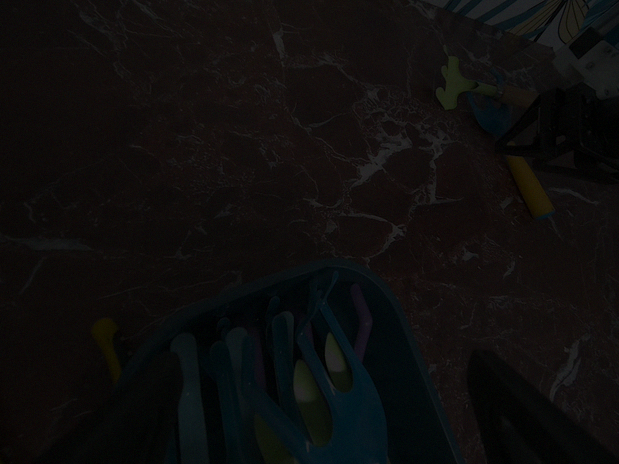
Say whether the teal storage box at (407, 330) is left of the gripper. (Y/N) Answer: N
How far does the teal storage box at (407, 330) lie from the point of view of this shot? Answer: 19.1 centimeters
